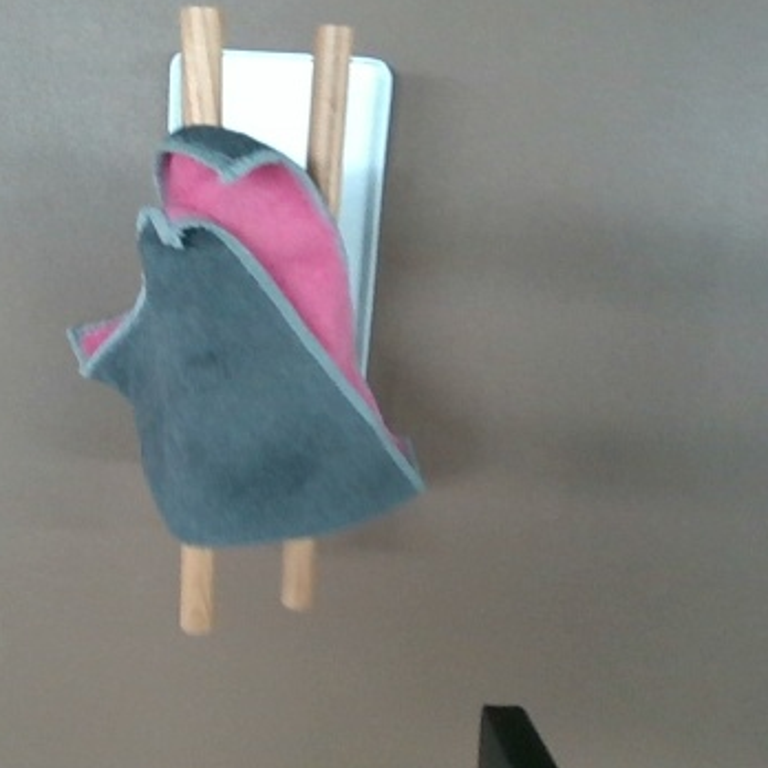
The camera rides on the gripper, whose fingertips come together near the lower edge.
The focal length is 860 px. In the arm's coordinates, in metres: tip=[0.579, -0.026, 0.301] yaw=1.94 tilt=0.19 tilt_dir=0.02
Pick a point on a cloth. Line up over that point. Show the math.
Cloth: pixel (268, 442)
Where the gripper would land: (285, 461)
Gap right in the image: about -0.007 m
Gap up in the image: about 0.008 m
Image right, in the arm's axes = (cos(yaw), sin(yaw)) = (cos(1.94), sin(1.94)) = (-0.361, 0.933)
Image up, in the arm's axes = (-sin(yaw), cos(yaw)) = (-0.933, -0.361)
Move = gap right * image right + gap up * image up = -0.007 * (-0.361, 0.933) + 0.008 * (-0.933, -0.361) = (-0.005, -0.009) m
Goal = tip + move = (0.579, -0.026) + (-0.005, -0.009) = (0.574, -0.035) m
Length of the move = sqrt((-0.005)^2 + (-0.009)^2) = 0.010 m
Lined up before moving (within 0.02 m)? 0.010 < 0.02, so yes
